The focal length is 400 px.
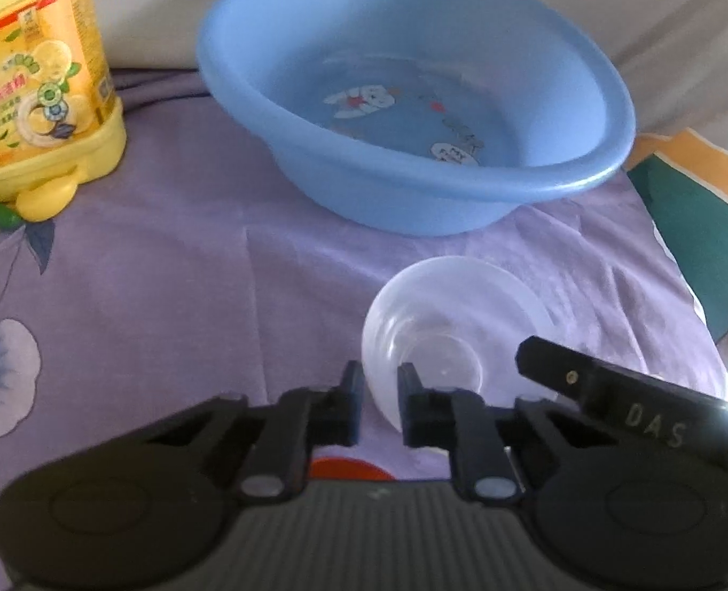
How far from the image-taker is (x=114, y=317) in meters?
0.191

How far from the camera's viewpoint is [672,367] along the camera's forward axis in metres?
0.216

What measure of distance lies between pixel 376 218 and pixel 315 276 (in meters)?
0.047

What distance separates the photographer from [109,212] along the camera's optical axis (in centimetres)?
22.2

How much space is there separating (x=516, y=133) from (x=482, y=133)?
30 millimetres

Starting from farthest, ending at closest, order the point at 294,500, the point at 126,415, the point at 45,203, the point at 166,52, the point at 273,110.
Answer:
the point at 166,52, the point at 45,203, the point at 126,415, the point at 273,110, the point at 294,500

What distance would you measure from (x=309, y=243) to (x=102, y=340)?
133 mm

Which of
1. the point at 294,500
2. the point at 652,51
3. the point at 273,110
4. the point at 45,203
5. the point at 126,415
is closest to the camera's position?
the point at 294,500

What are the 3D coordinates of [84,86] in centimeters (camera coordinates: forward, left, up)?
(17.6, 17.8, 12.8)

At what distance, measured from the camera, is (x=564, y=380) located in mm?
114

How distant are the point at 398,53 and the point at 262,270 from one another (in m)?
0.239

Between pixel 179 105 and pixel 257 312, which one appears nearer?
pixel 257 312

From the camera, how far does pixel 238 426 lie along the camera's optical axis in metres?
0.086

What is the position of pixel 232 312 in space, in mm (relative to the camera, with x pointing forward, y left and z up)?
(202, 69, -9)

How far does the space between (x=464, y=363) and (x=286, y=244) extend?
118 millimetres

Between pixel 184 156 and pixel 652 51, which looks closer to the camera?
pixel 184 156

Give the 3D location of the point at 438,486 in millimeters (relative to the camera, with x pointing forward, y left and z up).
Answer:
(63, -13, -33)

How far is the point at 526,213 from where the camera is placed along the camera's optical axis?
259 mm

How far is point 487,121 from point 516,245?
4.84 inches

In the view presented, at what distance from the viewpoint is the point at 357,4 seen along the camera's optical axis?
0.262 metres

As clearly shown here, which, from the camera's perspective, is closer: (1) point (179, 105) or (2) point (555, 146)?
(2) point (555, 146)

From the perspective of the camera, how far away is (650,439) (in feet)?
0.245

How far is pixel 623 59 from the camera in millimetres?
303
